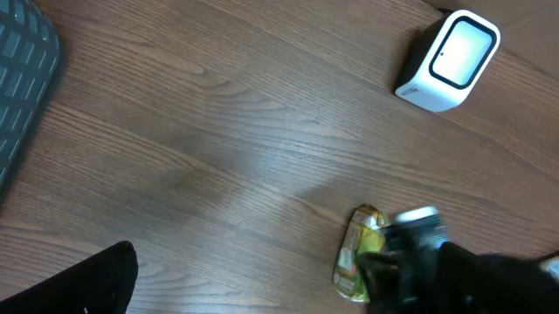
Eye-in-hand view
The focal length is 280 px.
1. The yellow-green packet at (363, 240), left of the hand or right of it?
right
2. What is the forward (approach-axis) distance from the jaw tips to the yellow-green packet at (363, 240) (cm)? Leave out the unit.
25.5
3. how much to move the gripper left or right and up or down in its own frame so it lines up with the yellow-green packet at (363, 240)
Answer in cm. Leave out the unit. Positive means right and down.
12.3, 22.4
